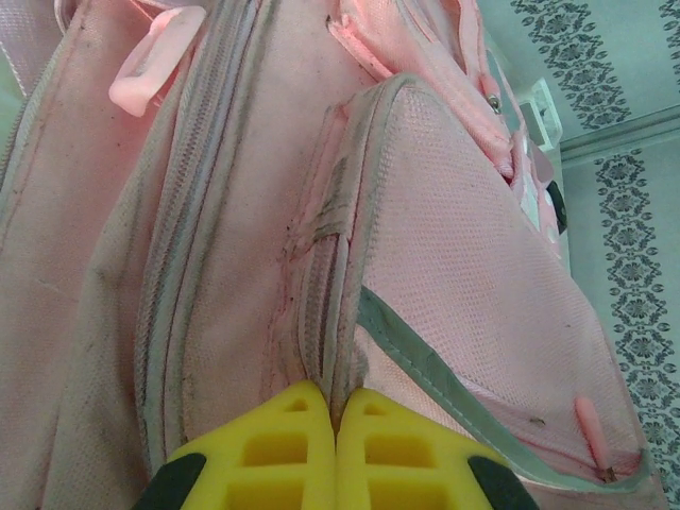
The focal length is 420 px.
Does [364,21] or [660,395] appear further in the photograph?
[660,395]

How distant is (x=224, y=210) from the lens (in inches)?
4.70

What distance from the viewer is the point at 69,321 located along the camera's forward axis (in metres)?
0.112

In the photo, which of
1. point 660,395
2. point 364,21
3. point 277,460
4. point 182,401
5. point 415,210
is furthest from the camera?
point 660,395

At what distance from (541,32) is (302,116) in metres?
0.562

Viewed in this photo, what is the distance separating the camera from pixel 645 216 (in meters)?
0.671

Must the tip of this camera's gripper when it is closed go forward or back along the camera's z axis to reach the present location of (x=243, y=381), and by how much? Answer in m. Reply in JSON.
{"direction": "forward", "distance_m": 0.021}

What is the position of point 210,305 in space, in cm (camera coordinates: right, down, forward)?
(-3.3, 1.3, 11.4)

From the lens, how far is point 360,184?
0.109 meters

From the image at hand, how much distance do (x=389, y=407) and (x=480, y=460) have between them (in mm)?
21

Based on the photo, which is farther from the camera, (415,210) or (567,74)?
(567,74)

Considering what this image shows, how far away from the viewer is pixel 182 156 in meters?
0.114

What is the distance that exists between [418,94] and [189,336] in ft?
0.330

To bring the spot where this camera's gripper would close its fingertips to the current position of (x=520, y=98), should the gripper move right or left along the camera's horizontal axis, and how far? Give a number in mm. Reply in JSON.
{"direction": "right", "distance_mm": 231}

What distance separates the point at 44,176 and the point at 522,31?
61.6 cm

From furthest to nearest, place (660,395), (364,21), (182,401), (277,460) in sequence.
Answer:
(660,395) → (364,21) → (182,401) → (277,460)

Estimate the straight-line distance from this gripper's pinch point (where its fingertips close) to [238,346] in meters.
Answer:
0.037

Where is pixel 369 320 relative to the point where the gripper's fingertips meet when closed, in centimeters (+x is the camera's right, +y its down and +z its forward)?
(0.9, -1.8, 1.4)

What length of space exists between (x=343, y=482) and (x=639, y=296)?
0.755 metres

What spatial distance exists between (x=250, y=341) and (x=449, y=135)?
95mm

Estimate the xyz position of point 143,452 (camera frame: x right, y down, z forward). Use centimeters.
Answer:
(-4.8, 4.9, 10.4)

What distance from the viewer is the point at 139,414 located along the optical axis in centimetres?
10.3

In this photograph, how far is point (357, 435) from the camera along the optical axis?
0.070m

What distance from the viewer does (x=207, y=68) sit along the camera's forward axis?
12.1 cm

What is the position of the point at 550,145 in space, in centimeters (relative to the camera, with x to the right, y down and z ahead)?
(27.5, -14.3, 52.3)

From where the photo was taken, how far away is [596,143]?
734 millimetres

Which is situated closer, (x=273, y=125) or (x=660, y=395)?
(x=273, y=125)
